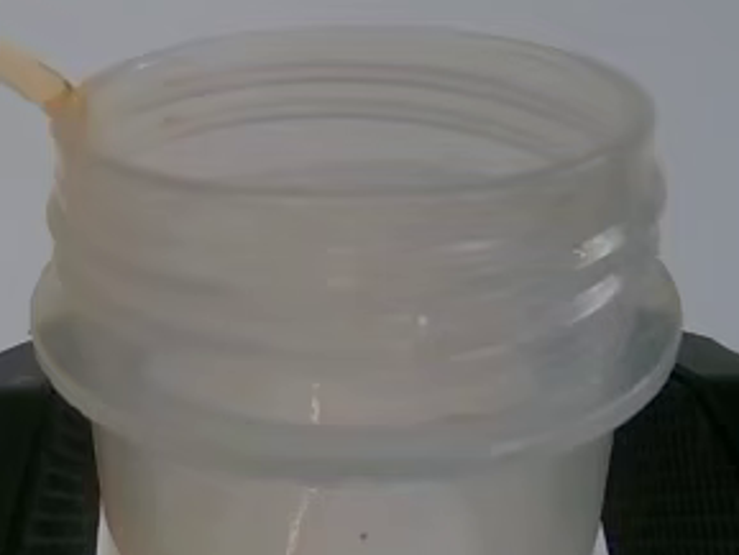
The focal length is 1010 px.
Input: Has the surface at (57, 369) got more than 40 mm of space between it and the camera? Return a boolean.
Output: True
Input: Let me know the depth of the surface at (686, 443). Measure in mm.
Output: 79
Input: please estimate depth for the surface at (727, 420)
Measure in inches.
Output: 3.0
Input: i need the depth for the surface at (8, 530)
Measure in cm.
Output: 6.3
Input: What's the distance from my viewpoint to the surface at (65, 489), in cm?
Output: 7.1
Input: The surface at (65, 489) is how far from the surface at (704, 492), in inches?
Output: 1.8
